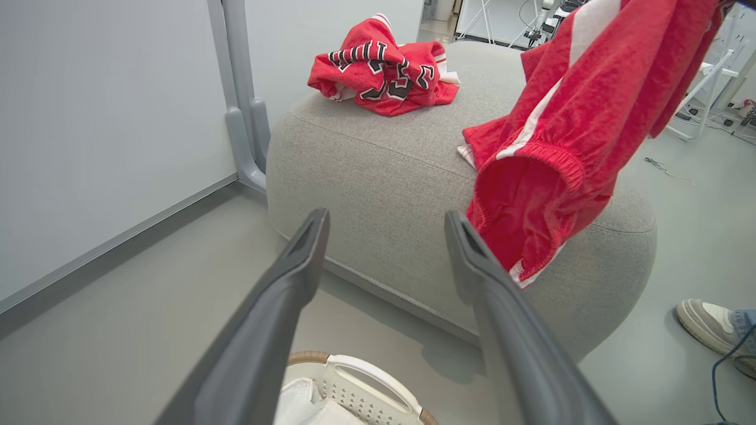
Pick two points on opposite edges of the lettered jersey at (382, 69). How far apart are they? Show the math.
Physical span ≈ 16.5 cm
Endpoints: (339, 48), (451, 103)
Span in the image = √((451 − 339)² + (103 − 48)²) = 125 px
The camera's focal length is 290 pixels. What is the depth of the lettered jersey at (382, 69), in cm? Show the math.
Distance from the camera = focal length × physical span ÷ span in the image = 290 × 16.5 ÷ 125 = 38.3 cm
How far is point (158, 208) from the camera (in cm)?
52.4
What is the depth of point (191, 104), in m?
0.508
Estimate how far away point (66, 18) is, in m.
0.322
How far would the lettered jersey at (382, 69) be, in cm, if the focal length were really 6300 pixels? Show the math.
Distance from the camera = focal length × physical span ÷ span in the image = 6300 × 16.5 ÷ 125 = 831.6 cm
